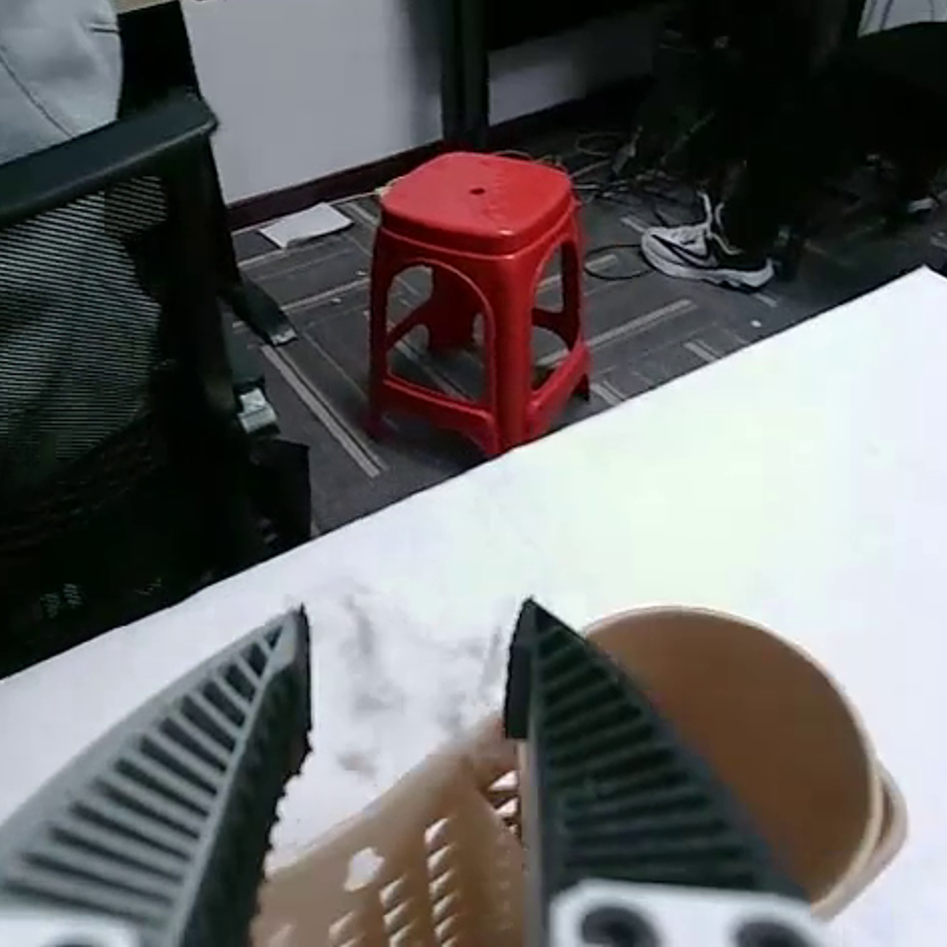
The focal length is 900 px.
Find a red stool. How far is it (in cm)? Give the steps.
Location: (478, 287)
Opposite edges: (475, 443), (487, 153)
Size in the image = sqrt((487 - 475)^2 + (443 - 153)^2) = 290 px
Physical size ≈ 46.6 cm
Depth = focal length * physical size / size in the image = 900 * 46.6 / 290 = 144.6 cm
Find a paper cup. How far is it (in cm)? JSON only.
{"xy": [743, 747], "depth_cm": 21.8}
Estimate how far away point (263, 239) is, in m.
2.10
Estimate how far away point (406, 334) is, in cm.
164.4
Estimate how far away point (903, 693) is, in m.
0.39
